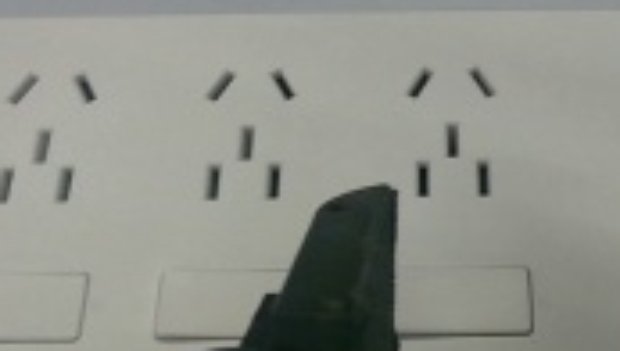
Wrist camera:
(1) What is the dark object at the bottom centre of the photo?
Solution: It is a finger of the robot's or hand-held gripper.
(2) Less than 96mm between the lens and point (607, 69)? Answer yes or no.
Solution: no
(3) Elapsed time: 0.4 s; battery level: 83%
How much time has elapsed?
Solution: 0.4 s
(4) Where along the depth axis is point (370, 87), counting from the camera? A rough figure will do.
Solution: 175mm
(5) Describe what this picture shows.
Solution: A dark gripper finger is in front of a pale panel with power outlets, each with several slots, and rectangular outlines below them.
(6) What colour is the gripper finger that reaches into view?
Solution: Dark grey or black
